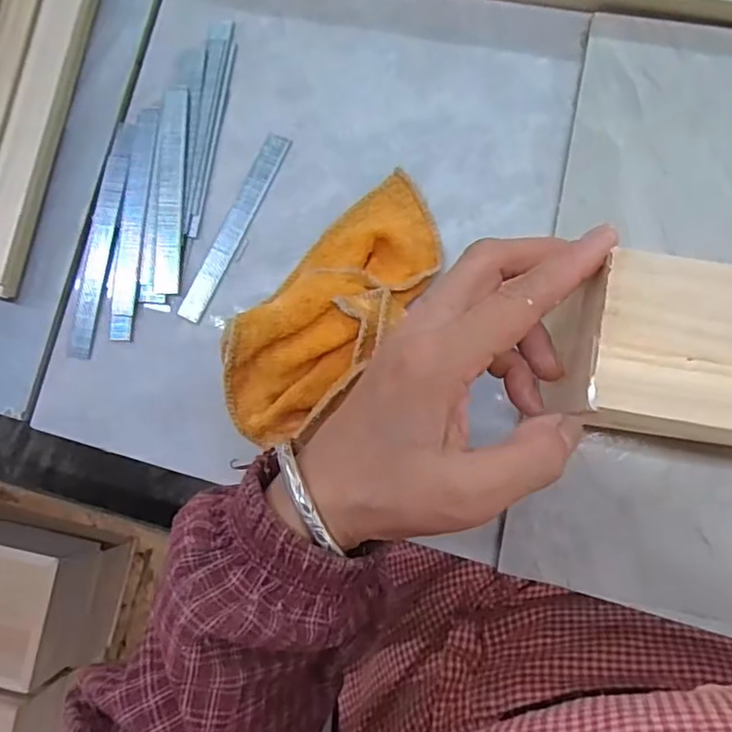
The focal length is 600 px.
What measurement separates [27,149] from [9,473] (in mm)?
907

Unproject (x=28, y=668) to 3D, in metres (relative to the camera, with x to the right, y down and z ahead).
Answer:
(-0.248, 0.223, 0.442)

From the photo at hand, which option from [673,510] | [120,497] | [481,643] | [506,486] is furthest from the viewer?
[120,497]

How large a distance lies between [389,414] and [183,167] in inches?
8.43

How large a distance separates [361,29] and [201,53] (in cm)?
9.3

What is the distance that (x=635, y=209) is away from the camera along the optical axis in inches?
12.33

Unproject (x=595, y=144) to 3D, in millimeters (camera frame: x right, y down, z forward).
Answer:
(122, -117, 318)

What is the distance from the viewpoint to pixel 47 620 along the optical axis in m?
0.452

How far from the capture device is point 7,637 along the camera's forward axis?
1.576 ft

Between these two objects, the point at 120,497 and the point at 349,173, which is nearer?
the point at 349,173

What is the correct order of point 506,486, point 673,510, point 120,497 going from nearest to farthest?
point 506,486 → point 673,510 → point 120,497

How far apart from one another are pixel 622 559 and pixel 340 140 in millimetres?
267

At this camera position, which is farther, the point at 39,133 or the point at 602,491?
the point at 39,133

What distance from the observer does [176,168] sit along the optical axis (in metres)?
0.338

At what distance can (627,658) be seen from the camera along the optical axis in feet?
1.006

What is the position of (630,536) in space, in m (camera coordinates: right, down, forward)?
(0.131, 0.084, 0.298)

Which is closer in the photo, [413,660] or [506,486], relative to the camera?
[506,486]

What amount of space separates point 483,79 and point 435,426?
0.734ft

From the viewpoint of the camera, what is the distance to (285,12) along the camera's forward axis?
13.63 inches

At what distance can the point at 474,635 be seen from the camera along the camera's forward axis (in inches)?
13.24

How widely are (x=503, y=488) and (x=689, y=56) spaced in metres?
0.268

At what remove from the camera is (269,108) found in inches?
13.41

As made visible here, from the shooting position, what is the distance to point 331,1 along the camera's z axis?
0.342 m
